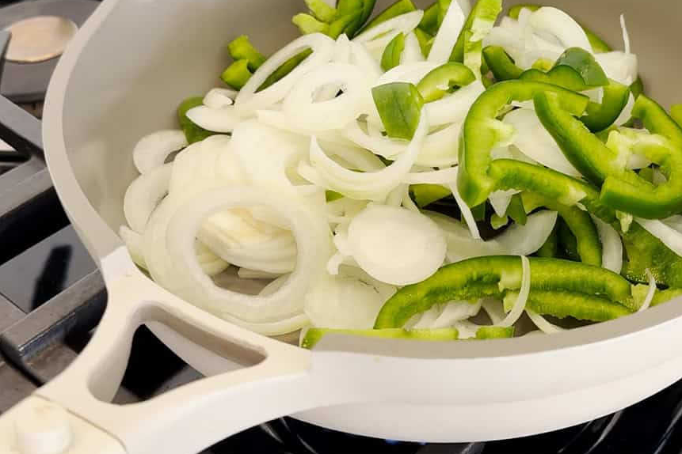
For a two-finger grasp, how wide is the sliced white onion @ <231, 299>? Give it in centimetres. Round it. 5
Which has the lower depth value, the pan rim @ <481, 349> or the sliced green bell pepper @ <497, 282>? pan rim
